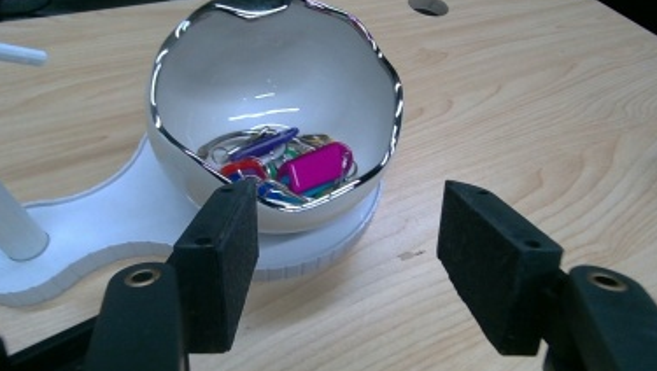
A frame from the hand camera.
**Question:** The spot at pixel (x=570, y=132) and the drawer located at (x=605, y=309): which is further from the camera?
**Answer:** No drawer visible.

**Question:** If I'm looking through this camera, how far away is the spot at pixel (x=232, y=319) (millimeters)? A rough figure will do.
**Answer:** ~77 millimetres.

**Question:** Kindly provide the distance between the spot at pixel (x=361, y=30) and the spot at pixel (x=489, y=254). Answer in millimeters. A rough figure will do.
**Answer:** ~172 millimetres.

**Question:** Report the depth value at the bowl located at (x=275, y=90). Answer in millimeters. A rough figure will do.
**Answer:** ~250 millimetres.

